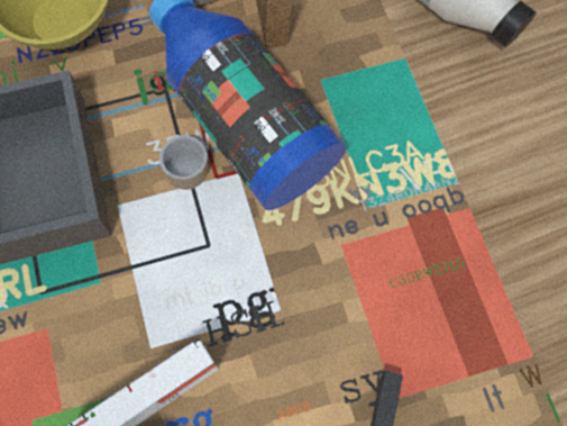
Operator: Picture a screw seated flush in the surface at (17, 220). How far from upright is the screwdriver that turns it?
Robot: ~0°
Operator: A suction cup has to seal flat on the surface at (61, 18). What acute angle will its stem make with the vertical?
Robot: ~0°
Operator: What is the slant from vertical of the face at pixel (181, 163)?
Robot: ~90°
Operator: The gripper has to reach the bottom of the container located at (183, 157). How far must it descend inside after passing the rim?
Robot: ~1.8 cm
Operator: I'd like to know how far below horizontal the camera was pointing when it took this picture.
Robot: ~72°
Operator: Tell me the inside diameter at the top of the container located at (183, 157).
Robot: ~2.7 cm
